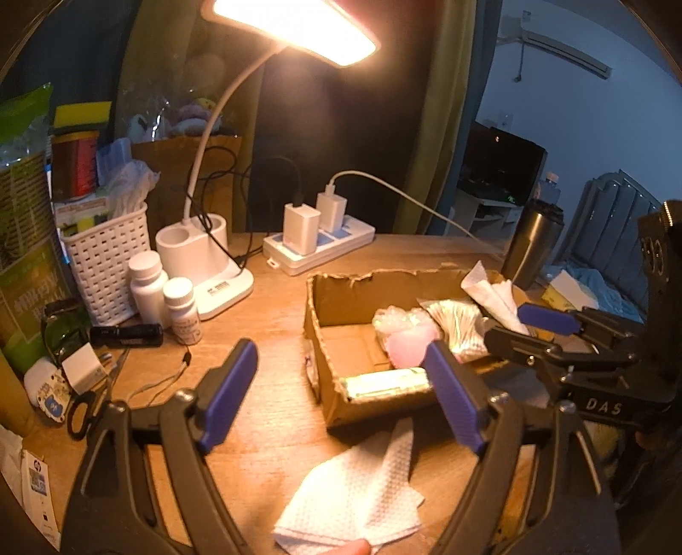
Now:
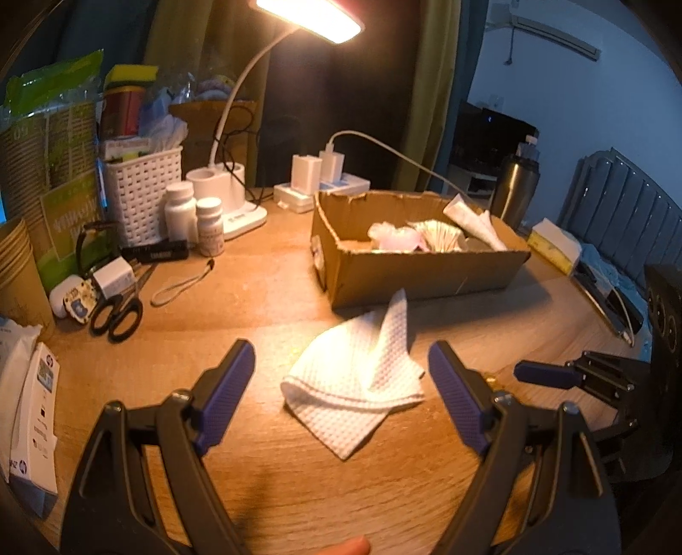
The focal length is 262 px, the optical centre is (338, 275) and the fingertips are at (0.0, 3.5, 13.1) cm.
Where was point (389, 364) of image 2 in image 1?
[387, 500]
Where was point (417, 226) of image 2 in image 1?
[429, 306]
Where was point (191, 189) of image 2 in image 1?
[159, 264]
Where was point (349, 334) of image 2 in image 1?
[345, 471]
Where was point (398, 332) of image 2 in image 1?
[400, 467]
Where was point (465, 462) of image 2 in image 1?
out of view
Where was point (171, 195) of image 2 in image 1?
[136, 274]
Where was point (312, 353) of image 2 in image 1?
[304, 495]
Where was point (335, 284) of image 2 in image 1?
[331, 415]
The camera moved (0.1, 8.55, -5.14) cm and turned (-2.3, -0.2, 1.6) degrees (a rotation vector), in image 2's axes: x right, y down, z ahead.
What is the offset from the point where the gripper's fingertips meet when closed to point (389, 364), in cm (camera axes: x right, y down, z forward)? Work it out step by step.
Match in image 1: (387, 500)
Lens distortion: too large to triangulate
Depth ≈ 18.9 cm
Right of the camera ≈ 3.9 cm
Down from the camera ≈ 6.7 cm
From the fingertips = (right, down, depth) - fingertips = (3.9, 6.7, 18.9) - (0.0, 3.5, 13.1) = (3.9, 3.2, 5.8) cm
Would closing now pinch that exact spot? no
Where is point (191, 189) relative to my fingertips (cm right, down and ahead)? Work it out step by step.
Match in image 1: (159, 264)
Lens distortion: too large to triangulate
Depth ≈ 25.0 cm
Right of the camera ≈ -16.7 cm
Down from the camera ≈ -9.8 cm
From the fingertips = (right, down, depth) - fingertips = (-16.7, -9.8, 25.0) - (0.0, 3.5, 13.1) = (-16.7, -13.3, 11.9) cm
Would closing now pinch that exact spot? no
